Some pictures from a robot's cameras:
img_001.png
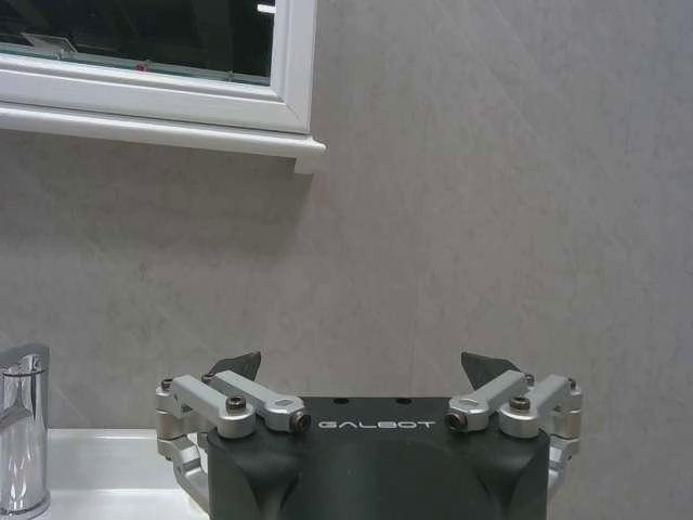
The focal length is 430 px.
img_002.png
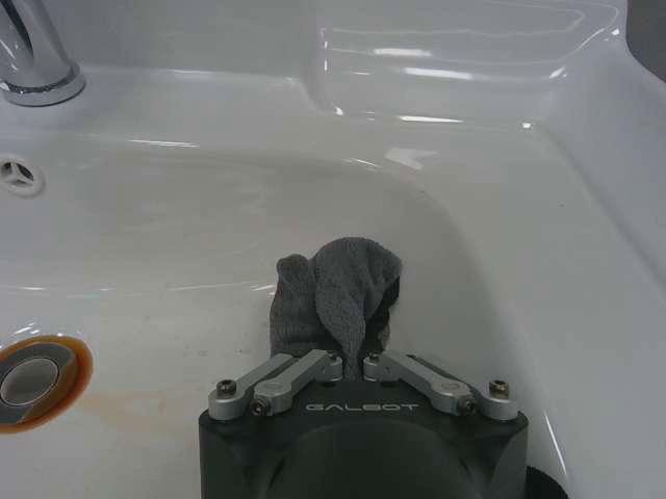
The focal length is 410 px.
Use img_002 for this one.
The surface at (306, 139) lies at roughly 264mm from the camera.
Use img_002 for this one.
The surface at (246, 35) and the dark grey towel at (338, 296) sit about 211mm from each other.
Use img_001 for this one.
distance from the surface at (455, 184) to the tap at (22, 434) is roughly 631mm
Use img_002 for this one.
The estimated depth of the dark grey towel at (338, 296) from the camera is 188mm.
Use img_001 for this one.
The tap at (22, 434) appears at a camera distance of 461mm.
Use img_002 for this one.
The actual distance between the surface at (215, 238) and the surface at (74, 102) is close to 129mm.
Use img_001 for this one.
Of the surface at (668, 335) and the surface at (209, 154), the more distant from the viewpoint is the surface at (668, 335).
